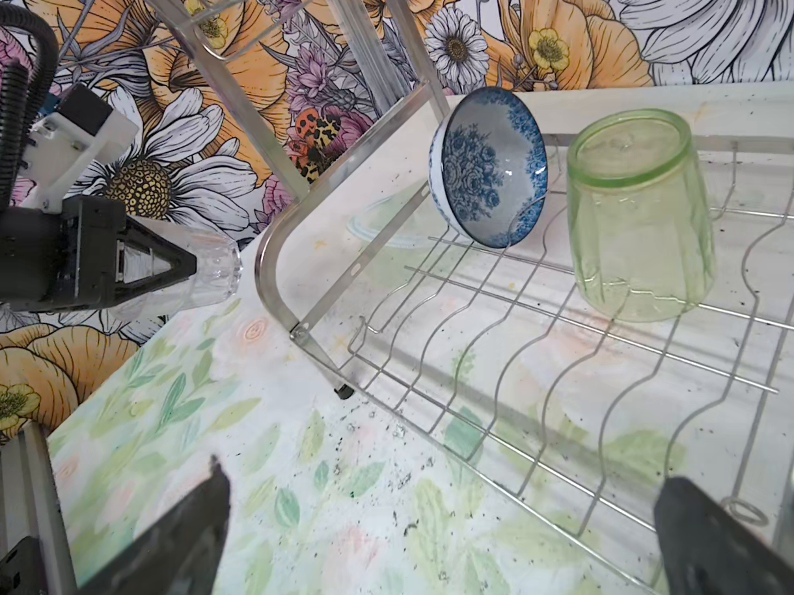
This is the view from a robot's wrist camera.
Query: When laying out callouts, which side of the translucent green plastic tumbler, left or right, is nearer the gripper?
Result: left
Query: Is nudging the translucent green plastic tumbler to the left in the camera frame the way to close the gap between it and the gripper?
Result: yes
